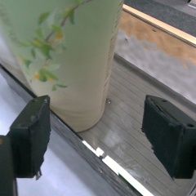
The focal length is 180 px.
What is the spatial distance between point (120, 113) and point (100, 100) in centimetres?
6.6

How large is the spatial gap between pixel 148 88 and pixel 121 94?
0.039 metres

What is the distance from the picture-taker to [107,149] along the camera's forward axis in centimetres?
20.6

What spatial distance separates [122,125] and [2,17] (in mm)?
175

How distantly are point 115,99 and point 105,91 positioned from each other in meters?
0.076

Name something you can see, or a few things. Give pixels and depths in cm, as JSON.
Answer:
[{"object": "green pump bottle", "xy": [72, 52], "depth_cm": 9.6}]

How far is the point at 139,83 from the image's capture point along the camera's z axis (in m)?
0.253

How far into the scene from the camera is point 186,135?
7.4 cm

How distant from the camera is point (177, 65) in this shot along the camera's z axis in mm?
221

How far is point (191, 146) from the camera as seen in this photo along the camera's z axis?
7.5 cm

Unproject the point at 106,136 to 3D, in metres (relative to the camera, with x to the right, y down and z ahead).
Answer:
(0.010, 0.046, 0.213)

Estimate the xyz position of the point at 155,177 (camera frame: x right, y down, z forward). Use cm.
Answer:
(6.1, 8.5, 19.5)

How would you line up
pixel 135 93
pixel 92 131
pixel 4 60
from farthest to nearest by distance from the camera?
pixel 135 93
pixel 92 131
pixel 4 60

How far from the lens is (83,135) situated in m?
0.212

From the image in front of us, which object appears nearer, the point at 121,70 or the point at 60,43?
the point at 60,43

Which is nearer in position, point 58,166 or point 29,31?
point 29,31

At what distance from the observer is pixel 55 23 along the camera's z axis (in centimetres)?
7.8

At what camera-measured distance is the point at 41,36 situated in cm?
8.4
